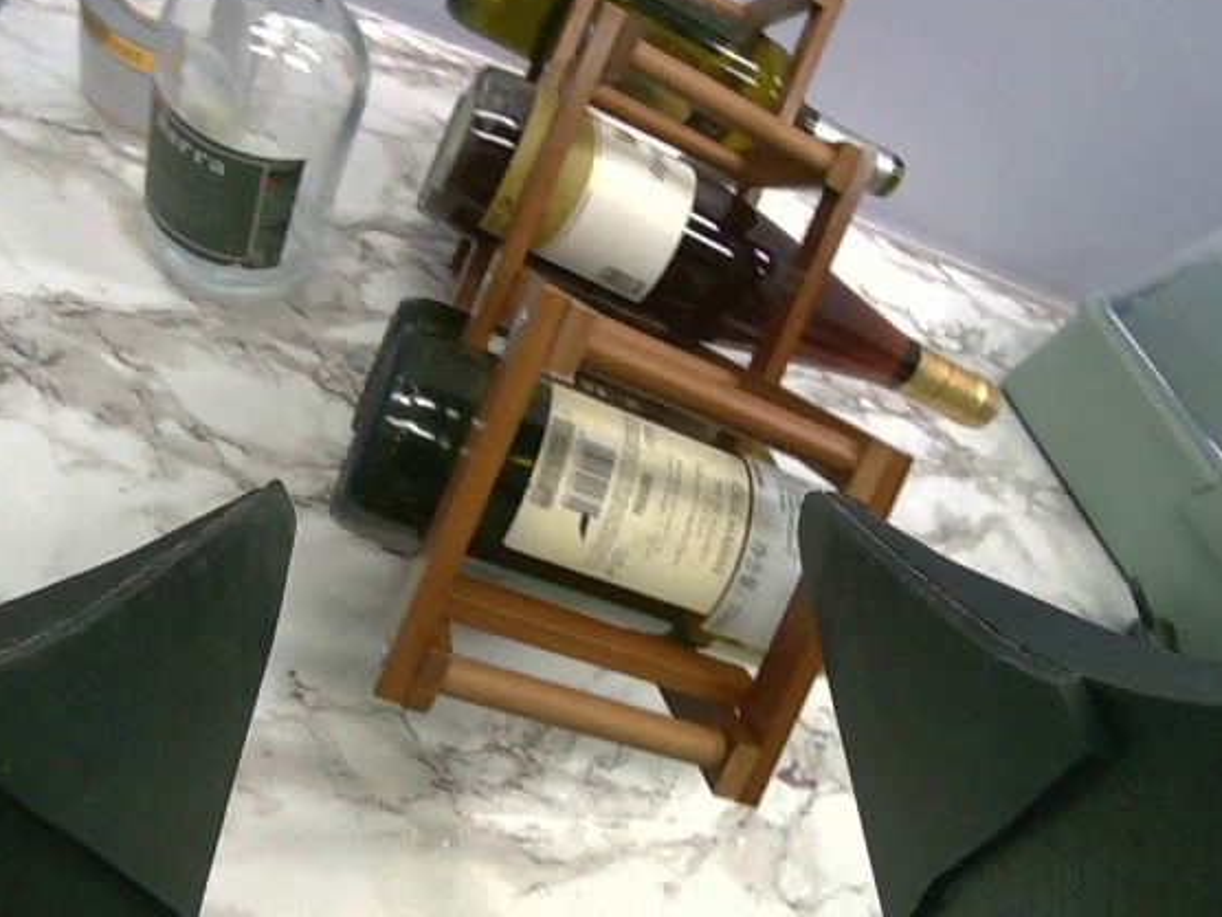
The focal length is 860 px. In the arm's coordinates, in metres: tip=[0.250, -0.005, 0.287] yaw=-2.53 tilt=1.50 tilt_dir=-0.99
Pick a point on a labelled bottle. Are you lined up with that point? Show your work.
Labelled bottle: at (634, 500)
Going straight down, the gripper lands at: (270, 800)
Error right in the image ≈ 0.072 m
Error up in the image ≈ 0.066 m
Image right, in the arm's axes = (cos(yaw), sin(yaw)) = (cos(-2.53), sin(-2.53)) = (-0.819, -0.574)
Image up, in the arm's axes = (-sin(yaw), cos(yaw)) = (0.574, -0.819)
Move = error right × image right + error up × image up = 0.072 × (-0.819, -0.574) + 0.066 × (0.574, -0.819) = (-0.021, -0.095) m
Target = tip + move = (0.250, -0.005) + (-0.021, -0.095) = (0.229, -0.100) m
Distance to move = √((-0.021)² + (-0.095)²) = 0.097 m
Lined up (within 0.02 m)? 0.097 ≥ 0.02, so no
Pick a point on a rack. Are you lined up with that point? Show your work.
Rack: at (535, 643)
Going straight down, the gripper lands at: (270, 800)
Error right in the image ≈ 0.050 m
Error up in the image ≈ 0.024 m
Image right, in the arm's axes = (cos(yaw), sin(yaw)) = (cos(-2.53), sin(-2.53)) = (-0.819, -0.574)
Image up, in the arm's axes = (-sin(yaw), cos(yaw)) = (0.574, -0.819)
Move = error right × image right + error up × image up = 0.050 × (-0.819, -0.574) + 0.024 × (0.574, -0.819) = (-0.027, -0.048) m
Target = tip + move = (0.250, -0.005) + (-0.027, -0.048) = (0.223, -0.053) m
Distance to move = √((-0.027)² + (-0.048)²) = 0.055 m
Lined up (within 0.02 m)? 0.055 ≥ 0.02, so no
